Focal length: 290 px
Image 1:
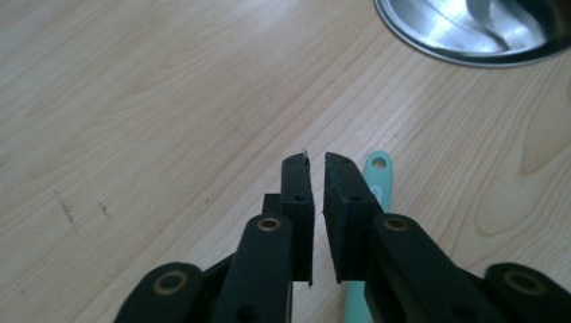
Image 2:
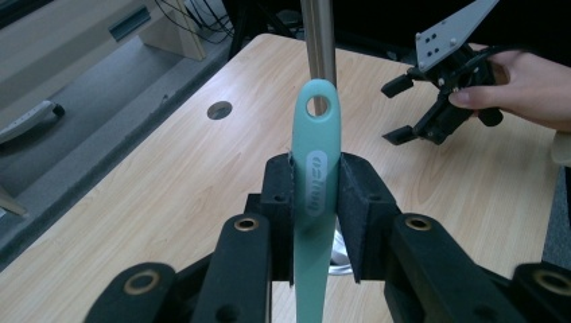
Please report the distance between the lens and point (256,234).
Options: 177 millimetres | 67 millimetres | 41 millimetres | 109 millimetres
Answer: 67 millimetres
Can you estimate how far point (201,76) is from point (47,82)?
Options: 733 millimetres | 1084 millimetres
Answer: 733 millimetres
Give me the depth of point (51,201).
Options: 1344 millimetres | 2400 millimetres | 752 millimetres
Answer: 1344 millimetres
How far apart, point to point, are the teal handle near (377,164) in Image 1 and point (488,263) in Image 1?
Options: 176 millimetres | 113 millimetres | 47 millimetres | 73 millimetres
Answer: 73 millimetres
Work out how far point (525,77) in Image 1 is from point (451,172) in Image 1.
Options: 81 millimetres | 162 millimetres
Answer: 81 millimetres
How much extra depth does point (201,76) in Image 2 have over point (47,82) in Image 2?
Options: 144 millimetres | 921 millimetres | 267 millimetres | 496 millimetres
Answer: 496 millimetres
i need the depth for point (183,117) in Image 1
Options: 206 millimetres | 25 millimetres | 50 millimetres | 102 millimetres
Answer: 206 millimetres
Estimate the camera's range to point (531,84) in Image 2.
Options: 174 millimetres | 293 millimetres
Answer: 293 millimetres
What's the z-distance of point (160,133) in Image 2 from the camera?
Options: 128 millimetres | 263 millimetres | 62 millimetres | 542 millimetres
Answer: 542 millimetres
